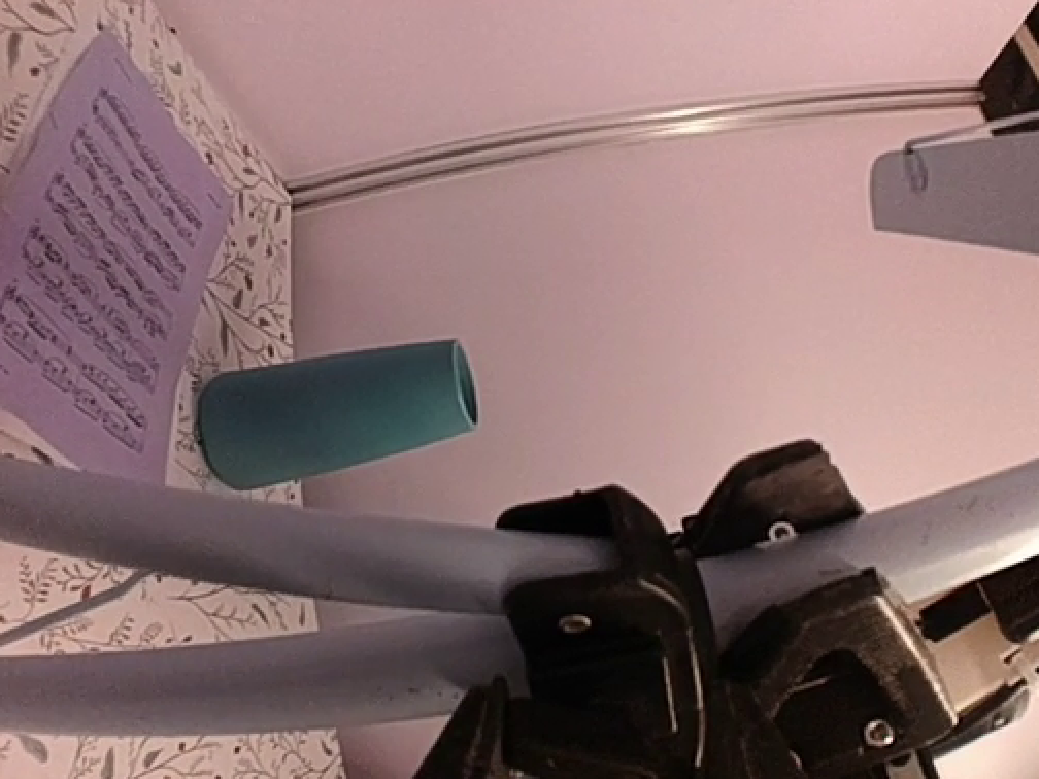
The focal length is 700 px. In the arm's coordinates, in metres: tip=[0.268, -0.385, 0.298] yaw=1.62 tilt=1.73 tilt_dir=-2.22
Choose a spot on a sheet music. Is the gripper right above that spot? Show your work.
Sheet music: pixel (81, 293)
Spot straight below the gripper: (610, 717)
Error right in the picture ~ -0.258 m
Error up in the picture ~ 0.193 m
Picture right, in the arm's axes = (cos(yaw), sin(yaw)) = (cos(1.62), sin(1.62)) = (-0.049, 0.999)
Picture up, in the arm's axes = (-sin(yaw), cos(yaw)) = (-0.999, -0.049)
Move = error right * picture right + error up * picture up = -0.258 * (-0.049, 0.999) + 0.193 * (-0.999, -0.049) = (-0.180, -0.267) m
New position = tip + move = (0.268, -0.385) + (-0.180, -0.267) = (0.088, -0.652) m
Length of the move = sqrt((-0.180)**2 + (-0.267)**2) = 0.322 m
Lined up (within 0.02 m)? 0.322 >= 0.02, so no
